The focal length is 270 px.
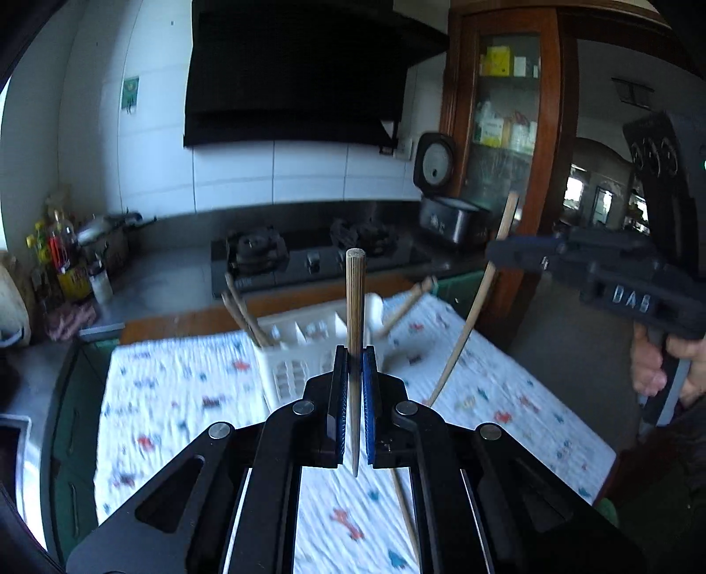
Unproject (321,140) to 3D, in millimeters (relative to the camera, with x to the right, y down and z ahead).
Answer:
(-137, -576, 971)

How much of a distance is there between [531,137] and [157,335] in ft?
4.824

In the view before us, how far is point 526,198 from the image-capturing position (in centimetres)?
93.9

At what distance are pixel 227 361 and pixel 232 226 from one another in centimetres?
72.6

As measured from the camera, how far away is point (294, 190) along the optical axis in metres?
1.088

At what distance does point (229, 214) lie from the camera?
976mm

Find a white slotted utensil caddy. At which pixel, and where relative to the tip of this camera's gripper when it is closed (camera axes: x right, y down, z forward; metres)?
[287, 367], offset (-0.085, 0.066, 0.187)

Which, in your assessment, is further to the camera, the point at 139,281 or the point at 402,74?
the point at 402,74

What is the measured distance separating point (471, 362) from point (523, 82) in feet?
4.048

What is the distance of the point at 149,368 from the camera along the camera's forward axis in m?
0.385

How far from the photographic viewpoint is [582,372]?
1487 millimetres

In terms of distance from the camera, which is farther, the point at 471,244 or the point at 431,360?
the point at 471,244

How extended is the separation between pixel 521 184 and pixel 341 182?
2.696ft

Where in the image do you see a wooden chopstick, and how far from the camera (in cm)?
(355,300), 10.9 cm

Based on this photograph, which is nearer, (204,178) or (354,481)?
(354,481)

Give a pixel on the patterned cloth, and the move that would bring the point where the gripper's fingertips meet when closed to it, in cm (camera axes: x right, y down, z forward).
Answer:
(185, 398), offset (-27.9, 15.0, 22.4)

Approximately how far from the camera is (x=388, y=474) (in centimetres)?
29.3

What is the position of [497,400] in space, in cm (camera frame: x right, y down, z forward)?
(25.3, 20.5, 40.9)

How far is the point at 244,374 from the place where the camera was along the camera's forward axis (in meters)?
0.425

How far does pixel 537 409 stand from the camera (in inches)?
14.94
